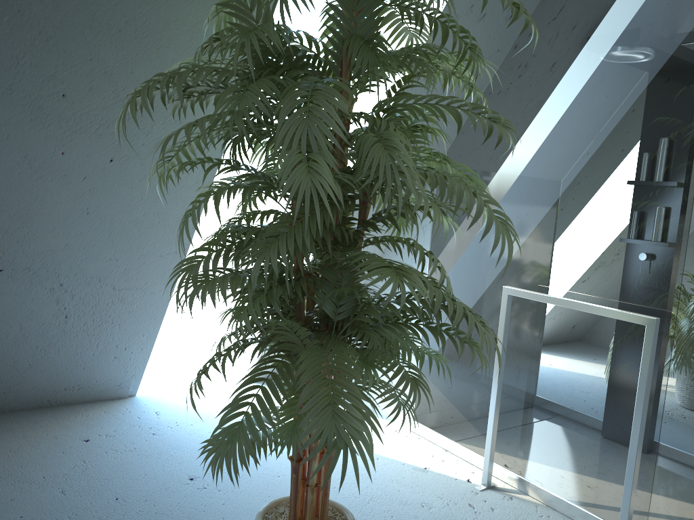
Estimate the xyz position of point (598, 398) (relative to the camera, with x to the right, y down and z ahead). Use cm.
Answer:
(94, 52, 225)

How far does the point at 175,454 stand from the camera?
2.61 meters

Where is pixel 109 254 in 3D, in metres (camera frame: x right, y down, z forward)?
(-0.98, -0.02, 2.48)

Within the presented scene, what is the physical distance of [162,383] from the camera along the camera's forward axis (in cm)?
345

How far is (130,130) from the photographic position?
2.11 m

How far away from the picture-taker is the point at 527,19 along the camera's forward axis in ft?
4.74

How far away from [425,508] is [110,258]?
1621mm

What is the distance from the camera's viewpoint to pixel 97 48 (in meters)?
1.86

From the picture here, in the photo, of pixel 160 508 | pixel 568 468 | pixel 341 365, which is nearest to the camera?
pixel 341 365

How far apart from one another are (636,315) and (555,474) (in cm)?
80

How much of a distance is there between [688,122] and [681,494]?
165 centimetres

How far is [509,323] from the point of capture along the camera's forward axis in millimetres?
2590

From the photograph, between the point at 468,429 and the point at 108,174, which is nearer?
the point at 108,174

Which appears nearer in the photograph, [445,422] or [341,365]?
[341,365]

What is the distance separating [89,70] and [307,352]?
3.95ft

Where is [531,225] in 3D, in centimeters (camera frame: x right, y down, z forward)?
(77, -14, 250)

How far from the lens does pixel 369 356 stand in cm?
144

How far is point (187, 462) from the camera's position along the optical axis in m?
2.54

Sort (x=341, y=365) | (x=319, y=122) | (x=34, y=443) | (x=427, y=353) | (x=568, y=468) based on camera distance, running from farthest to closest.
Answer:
(x=34, y=443) > (x=568, y=468) > (x=427, y=353) > (x=341, y=365) > (x=319, y=122)

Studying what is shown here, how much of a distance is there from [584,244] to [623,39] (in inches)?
29.7

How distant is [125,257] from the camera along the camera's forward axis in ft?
8.29

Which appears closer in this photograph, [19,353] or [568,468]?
[568,468]

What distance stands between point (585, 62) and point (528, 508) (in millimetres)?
1760
